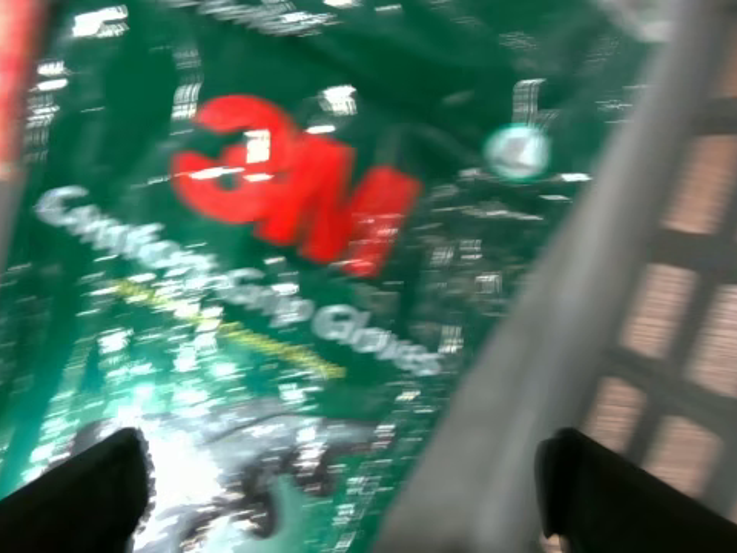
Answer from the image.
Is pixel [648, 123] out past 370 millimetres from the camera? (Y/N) N
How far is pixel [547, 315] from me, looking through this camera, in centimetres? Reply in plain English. The estimated depth of pixel [547, 315] from the camera is 16.3 centimetres.
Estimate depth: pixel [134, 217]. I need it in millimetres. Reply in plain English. From where the picture was taken, pixel [134, 217] is about 135 millimetres away.
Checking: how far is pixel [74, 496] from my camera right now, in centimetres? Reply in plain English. Measured from the camera, pixel [74, 496] is 7.1 centimetres away.
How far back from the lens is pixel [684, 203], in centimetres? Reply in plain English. The camera is separated from pixel [684, 203] by 14.3 centimetres.
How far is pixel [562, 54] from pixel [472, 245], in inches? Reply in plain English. The 3D distance between pixel [562, 54] and pixel [472, 245] comes to 2.3 inches.
